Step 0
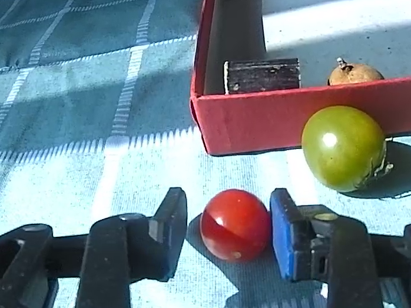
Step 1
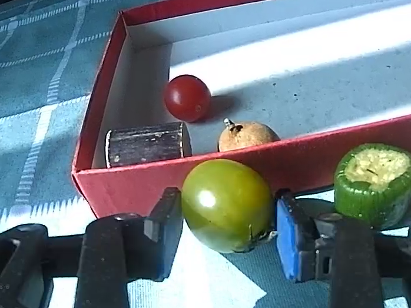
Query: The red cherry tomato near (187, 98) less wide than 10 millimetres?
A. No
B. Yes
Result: A
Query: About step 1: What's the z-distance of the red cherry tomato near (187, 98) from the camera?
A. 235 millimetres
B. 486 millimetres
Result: A
